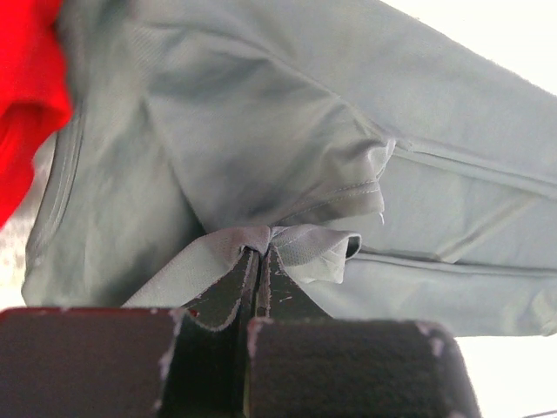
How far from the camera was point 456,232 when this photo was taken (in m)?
0.322

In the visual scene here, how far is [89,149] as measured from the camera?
7.57 inches

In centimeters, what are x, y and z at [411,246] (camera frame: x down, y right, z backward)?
(3.2, 12.3, -31.1)

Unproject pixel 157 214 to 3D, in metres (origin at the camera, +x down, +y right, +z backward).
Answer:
(0.002, -0.078, -0.222)

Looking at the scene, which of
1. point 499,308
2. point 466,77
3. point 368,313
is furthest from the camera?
point 499,308

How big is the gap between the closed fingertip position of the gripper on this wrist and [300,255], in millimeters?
34

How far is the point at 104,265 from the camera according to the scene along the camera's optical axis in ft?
0.739

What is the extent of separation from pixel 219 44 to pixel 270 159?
0.250 feet

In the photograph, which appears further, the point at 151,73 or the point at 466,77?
the point at 466,77

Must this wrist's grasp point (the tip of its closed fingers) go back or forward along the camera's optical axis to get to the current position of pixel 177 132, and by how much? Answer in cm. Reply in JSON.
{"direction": "forward", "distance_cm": 5.5}

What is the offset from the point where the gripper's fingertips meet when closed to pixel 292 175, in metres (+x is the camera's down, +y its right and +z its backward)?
(-0.043, 0.017, -0.090)

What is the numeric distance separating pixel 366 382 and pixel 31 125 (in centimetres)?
16.2

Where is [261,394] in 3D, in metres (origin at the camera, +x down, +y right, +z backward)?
(0.016, -0.001, -0.029)

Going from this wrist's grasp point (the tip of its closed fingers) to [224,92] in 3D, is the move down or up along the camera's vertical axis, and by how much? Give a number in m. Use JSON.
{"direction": "up", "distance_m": 0.088}

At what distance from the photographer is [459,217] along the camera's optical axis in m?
0.315

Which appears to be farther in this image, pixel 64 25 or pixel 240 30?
pixel 240 30

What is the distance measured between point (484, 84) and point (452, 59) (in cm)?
4.0

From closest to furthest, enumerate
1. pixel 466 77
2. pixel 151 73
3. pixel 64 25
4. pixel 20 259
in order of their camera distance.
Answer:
pixel 64 25 < pixel 151 73 < pixel 20 259 < pixel 466 77

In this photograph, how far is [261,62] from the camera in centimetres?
20.1

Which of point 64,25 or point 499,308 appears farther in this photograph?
point 499,308

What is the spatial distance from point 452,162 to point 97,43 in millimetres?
267

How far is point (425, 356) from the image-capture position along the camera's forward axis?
0.031 m

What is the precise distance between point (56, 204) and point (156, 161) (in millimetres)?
63

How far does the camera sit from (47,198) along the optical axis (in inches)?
7.69

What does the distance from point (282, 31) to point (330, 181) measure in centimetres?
10.4

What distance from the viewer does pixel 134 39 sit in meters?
0.177

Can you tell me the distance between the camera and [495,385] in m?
0.503
